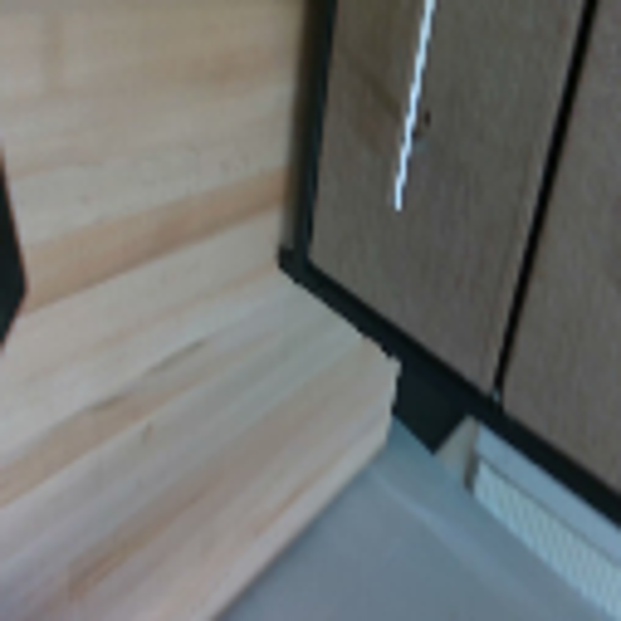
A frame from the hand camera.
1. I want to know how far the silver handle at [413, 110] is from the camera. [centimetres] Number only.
46.8
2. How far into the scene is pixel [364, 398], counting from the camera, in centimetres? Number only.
85.0
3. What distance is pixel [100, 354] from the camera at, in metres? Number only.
0.473
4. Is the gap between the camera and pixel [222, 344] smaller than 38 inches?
yes
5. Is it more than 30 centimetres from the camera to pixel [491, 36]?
yes
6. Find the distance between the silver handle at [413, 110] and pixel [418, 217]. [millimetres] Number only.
74
